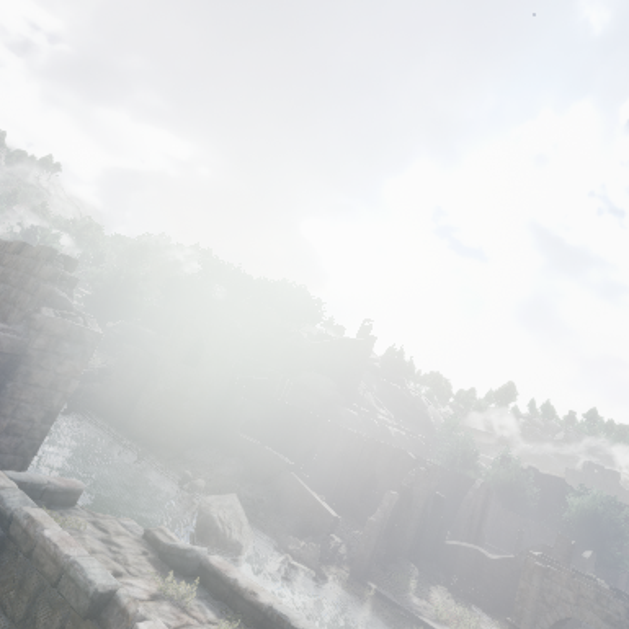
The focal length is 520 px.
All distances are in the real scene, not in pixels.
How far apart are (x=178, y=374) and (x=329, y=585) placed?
23.3 meters

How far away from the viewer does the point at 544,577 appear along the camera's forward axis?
30.6 meters

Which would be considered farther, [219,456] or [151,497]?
[219,456]

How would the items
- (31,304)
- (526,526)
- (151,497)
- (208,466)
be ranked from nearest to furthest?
(31,304)
(151,497)
(208,466)
(526,526)

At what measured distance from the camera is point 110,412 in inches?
2070

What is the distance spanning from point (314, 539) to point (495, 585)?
48.7 feet

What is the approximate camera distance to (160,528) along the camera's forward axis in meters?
9.35

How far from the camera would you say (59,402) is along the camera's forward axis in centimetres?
1250

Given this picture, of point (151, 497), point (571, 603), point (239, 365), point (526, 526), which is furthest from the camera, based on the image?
point (239, 365)

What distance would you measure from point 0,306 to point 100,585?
10748mm

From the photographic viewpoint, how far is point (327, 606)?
3352 cm

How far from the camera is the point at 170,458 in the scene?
47367mm

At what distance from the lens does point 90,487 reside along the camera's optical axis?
39697 millimetres

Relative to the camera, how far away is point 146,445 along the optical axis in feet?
160

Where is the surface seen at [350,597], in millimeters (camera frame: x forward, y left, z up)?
(34884, -2518, -17435)

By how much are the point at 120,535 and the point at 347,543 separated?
34508mm

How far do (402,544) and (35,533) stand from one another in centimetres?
3834

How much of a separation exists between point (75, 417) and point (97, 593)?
48169 millimetres

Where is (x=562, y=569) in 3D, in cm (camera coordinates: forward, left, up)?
(3034, -1430, -1436)

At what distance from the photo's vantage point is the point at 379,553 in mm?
41314

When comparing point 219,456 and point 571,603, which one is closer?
point 571,603

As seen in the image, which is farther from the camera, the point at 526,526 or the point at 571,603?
the point at 526,526

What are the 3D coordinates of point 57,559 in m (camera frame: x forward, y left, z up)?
(6.76, 2.91, -2.78)
